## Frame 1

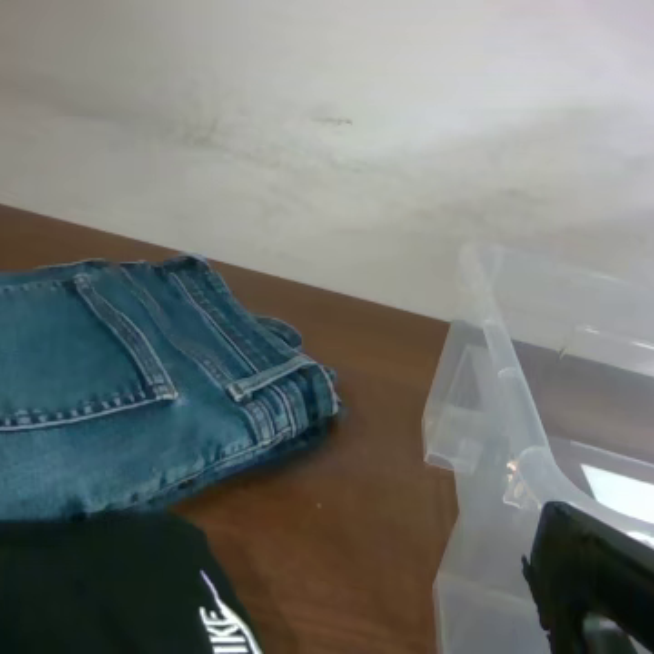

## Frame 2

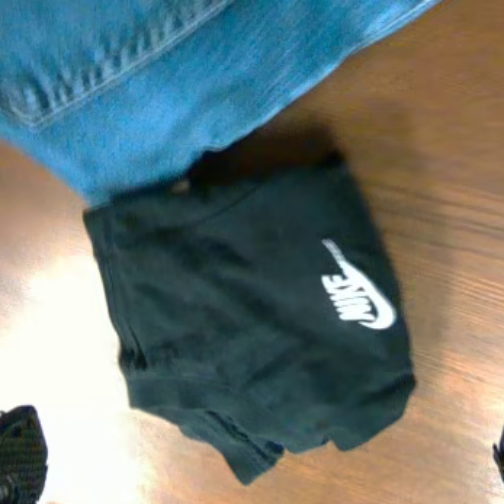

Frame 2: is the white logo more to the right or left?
right
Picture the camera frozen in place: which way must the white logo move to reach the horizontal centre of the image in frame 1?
right
